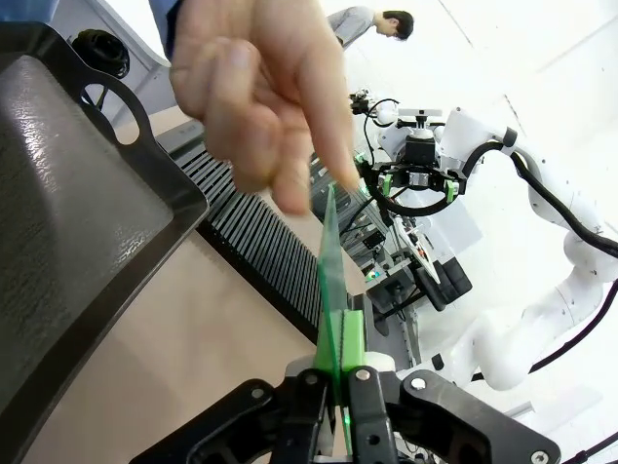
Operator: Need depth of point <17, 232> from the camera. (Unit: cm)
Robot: roughly 19.6cm
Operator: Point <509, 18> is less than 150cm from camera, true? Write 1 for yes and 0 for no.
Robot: 0
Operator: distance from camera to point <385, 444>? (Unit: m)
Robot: roughly 0.073m
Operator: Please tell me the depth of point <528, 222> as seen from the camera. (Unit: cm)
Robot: roughly 347.0cm
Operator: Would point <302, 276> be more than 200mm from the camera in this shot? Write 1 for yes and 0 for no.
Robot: 1
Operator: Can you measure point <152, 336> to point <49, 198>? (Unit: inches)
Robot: roughly 6.2in
